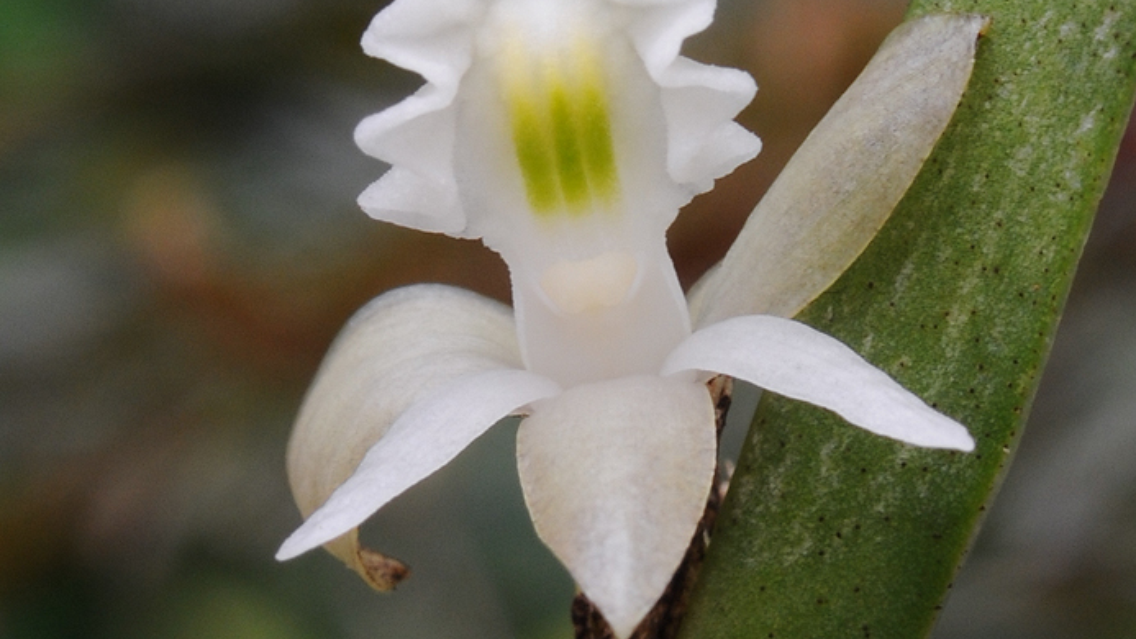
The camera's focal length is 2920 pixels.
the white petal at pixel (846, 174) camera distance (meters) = 0.081
